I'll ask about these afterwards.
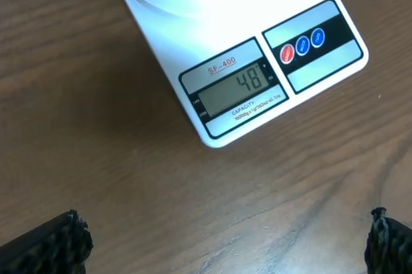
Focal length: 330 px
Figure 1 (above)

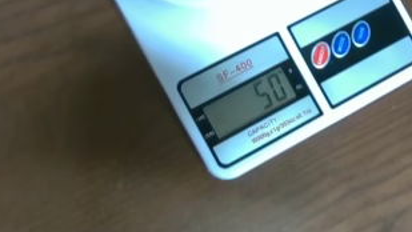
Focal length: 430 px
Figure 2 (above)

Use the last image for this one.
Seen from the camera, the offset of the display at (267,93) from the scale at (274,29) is 0.4 centimetres left, 3.8 centimetres down and 0.4 centimetres back.
